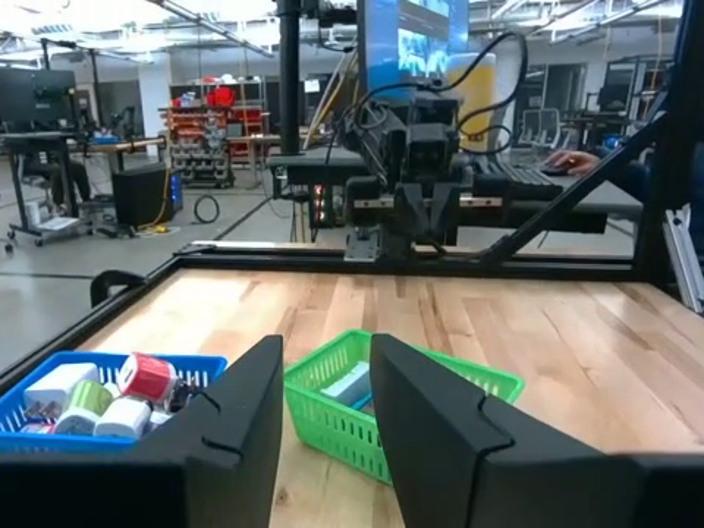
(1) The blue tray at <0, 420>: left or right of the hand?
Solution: Left.
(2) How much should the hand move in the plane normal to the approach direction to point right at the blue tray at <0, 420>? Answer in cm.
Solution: Aligning the claw with the blue tray at <0, 420> in the tool frame takes 21.3 centimetres left and 15.9 centimetres down.
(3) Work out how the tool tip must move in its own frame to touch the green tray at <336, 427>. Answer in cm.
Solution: Shift 2.3 centimetres right, 16.1 centimetres down and 17.7 centimetres forward.
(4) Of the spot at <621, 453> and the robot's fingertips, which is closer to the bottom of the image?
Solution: The spot at <621, 453> is closer to the bottom edge than the robot's fingertips.
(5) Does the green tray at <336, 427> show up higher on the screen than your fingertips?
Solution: Nope.
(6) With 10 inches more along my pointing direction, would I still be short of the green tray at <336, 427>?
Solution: Nope.
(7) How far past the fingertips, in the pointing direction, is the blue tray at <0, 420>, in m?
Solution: It's 0.178 metres.
